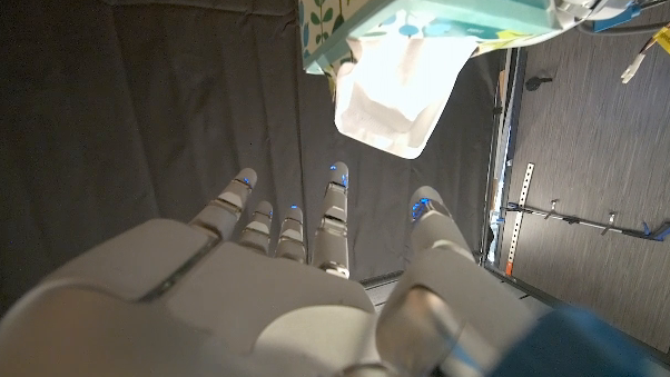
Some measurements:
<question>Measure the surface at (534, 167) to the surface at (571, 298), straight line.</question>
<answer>0.87 m.</answer>
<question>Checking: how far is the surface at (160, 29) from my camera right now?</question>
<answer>0.57 m.</answer>
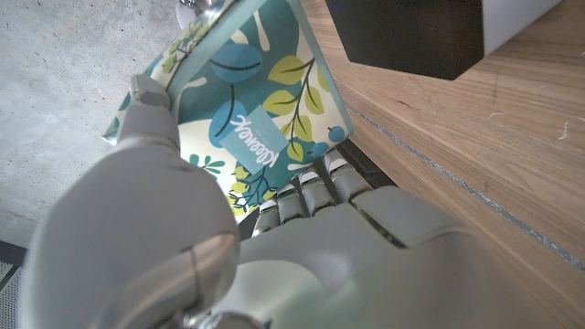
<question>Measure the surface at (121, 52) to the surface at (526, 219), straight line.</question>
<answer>1.12 m.</answer>
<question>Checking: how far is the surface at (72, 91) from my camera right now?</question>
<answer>0.77 m.</answer>
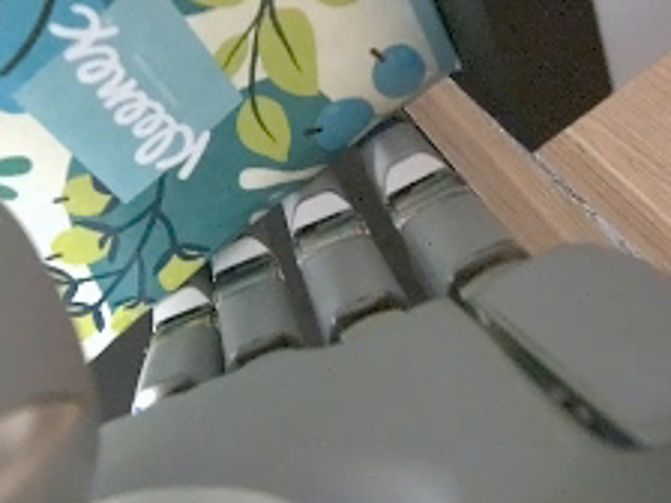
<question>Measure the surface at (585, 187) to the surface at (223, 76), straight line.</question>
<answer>0.37 m.</answer>
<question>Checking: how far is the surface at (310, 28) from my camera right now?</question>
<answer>0.11 m.</answer>
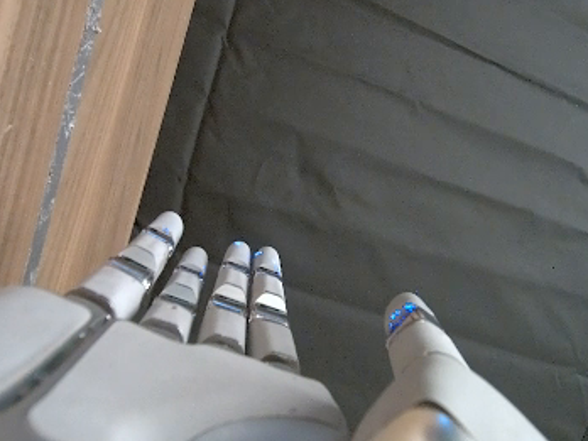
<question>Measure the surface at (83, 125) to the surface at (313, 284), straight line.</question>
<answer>0.36 m.</answer>
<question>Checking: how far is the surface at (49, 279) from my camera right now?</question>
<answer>0.29 m.</answer>
